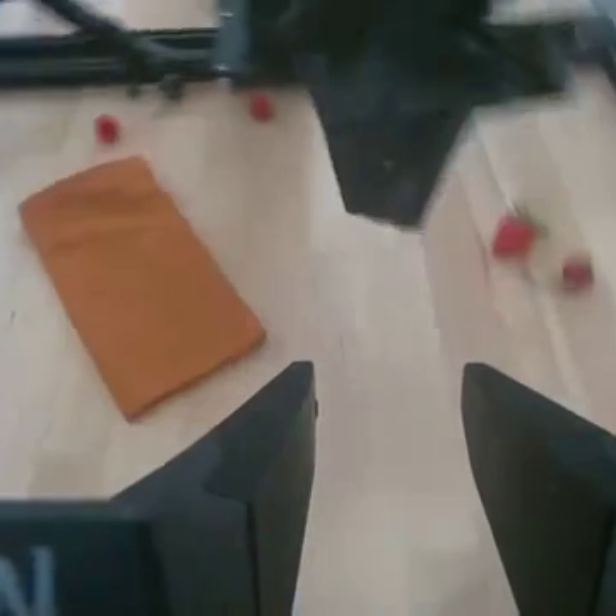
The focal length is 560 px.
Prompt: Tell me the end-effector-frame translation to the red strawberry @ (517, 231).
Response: 14.0 cm to the right; 4.5 cm down; 34.2 cm forward.

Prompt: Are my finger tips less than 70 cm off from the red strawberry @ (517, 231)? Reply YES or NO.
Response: YES.

